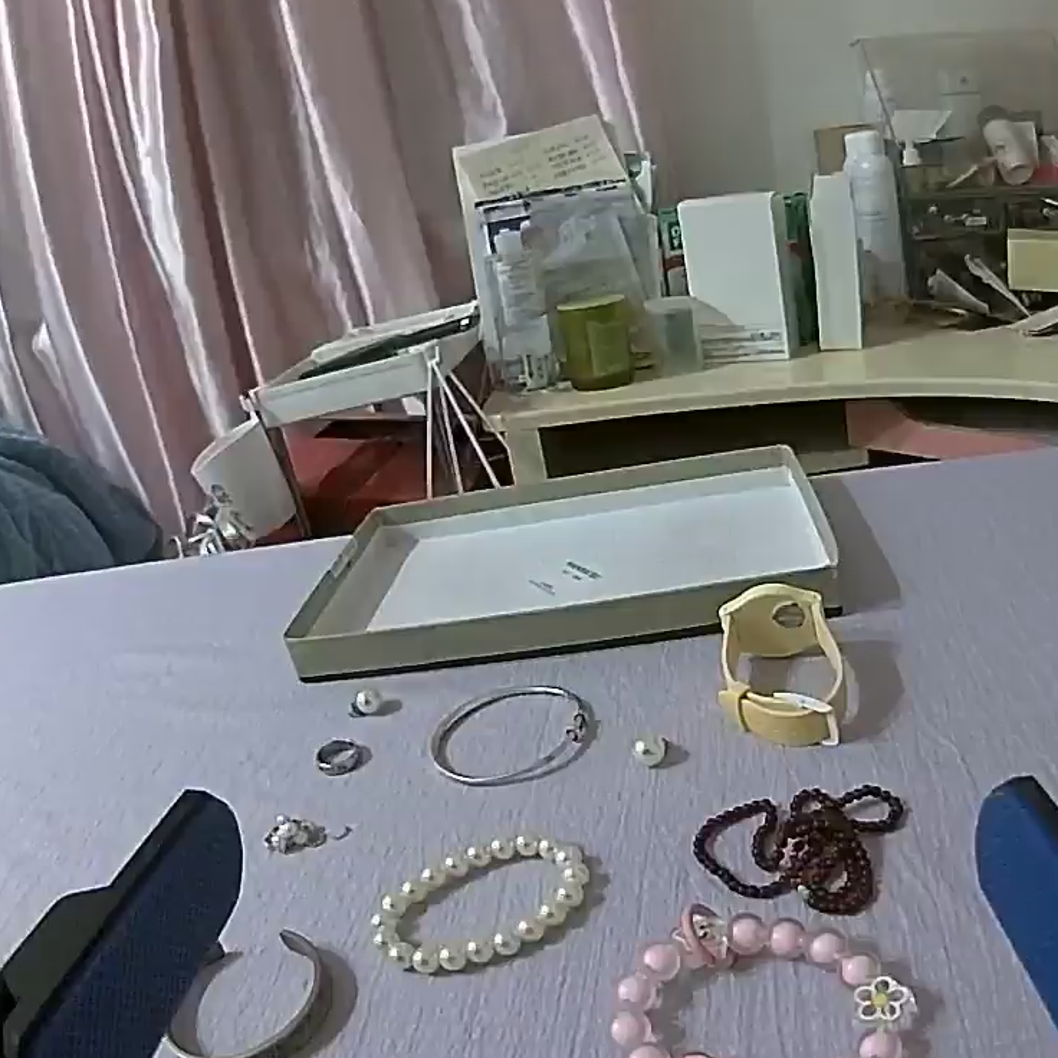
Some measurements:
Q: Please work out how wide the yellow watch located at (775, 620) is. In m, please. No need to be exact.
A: 0.06 m
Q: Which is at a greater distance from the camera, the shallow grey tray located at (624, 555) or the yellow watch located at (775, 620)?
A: the shallow grey tray
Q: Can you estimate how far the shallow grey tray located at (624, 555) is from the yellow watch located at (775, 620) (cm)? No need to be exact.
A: 16 cm
